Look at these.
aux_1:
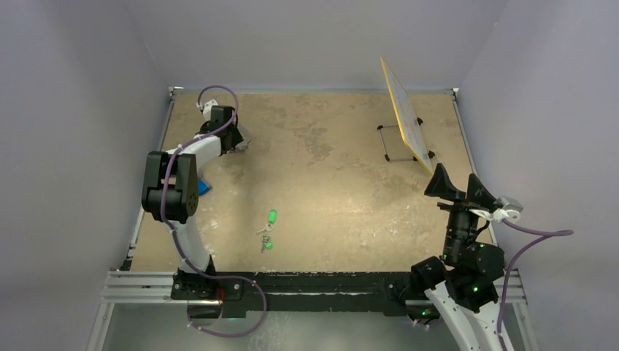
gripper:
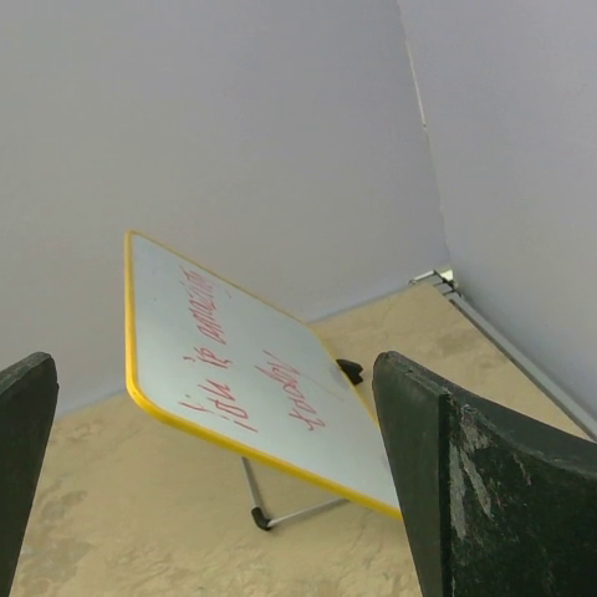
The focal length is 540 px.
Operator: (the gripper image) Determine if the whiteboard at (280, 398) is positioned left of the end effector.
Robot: No.
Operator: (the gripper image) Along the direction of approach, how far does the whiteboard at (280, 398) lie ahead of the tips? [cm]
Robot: Roughly 13.2 centimeters.
